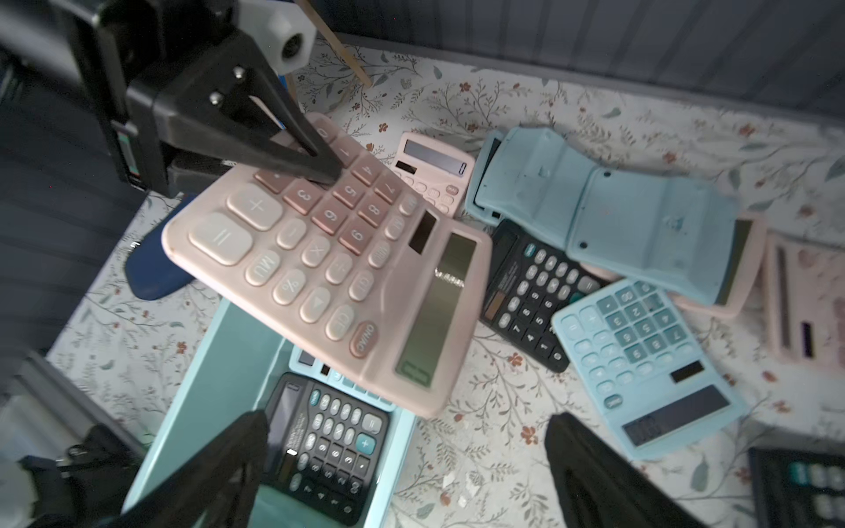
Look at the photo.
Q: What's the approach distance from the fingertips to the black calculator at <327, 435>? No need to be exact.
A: 17 centimetres
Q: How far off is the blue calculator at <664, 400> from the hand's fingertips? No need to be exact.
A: 34 centimetres
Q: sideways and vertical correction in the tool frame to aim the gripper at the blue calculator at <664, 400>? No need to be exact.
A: right: 26 centimetres; down: 17 centimetres
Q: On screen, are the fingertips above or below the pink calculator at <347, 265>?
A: below
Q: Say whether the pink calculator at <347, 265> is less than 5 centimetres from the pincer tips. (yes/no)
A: no
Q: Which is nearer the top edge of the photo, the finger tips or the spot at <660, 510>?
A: the finger tips
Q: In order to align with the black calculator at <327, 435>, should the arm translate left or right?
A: left
